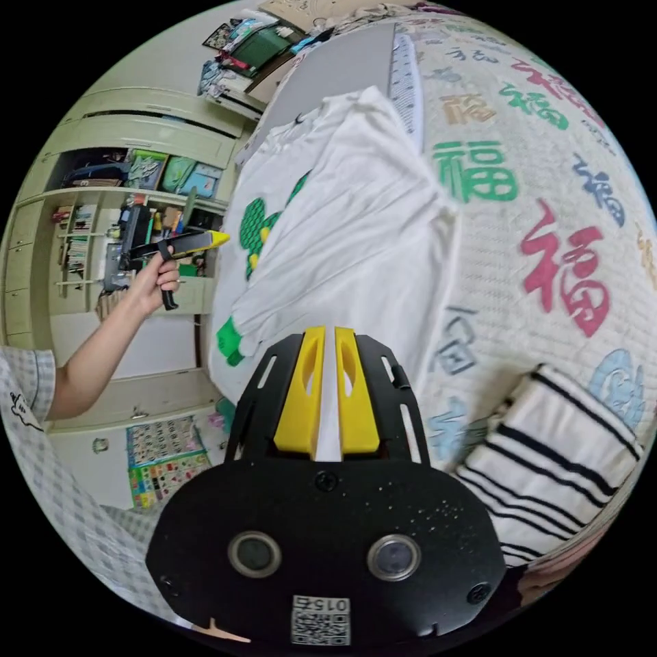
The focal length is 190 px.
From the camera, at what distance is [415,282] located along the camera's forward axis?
0.16 meters

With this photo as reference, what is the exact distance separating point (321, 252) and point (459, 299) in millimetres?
158

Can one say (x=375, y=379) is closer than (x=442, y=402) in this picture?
Yes

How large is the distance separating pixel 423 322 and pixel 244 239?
35.0 centimetres

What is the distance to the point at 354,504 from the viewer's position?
0.128 ft

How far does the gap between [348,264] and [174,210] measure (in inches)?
77.33

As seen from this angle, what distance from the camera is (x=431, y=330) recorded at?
15.3 cm

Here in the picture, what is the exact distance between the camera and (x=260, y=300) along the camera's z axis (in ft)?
0.97

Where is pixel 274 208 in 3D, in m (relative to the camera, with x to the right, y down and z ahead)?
(-0.092, -0.205, 0.270)

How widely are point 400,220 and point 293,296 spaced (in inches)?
6.25

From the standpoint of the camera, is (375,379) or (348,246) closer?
(375,379)

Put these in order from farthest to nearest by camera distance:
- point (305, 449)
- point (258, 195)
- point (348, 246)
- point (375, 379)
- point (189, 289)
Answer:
point (189, 289) > point (258, 195) > point (348, 246) > point (375, 379) > point (305, 449)

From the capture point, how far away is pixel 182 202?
1.14 m

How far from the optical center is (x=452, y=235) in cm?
13.6

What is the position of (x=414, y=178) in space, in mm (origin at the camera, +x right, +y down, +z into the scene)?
(86, -157, 148)

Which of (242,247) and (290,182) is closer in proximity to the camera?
(290,182)

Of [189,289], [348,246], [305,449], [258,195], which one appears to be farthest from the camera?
[189,289]

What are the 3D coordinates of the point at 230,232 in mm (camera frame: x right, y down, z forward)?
(-235, -237, 382)

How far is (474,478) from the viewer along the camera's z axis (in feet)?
0.38

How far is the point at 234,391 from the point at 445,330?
0.42 m

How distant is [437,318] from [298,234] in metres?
0.20

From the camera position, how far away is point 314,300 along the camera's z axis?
23.0 cm

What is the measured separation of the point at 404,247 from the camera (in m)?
0.16
